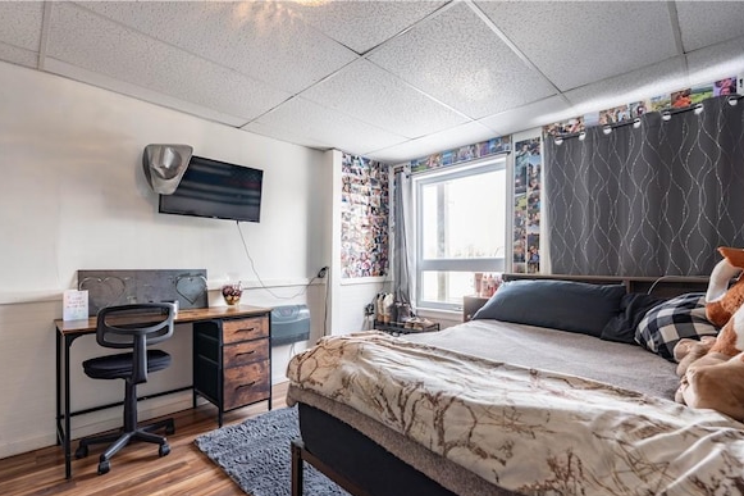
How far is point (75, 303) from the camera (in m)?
2.156
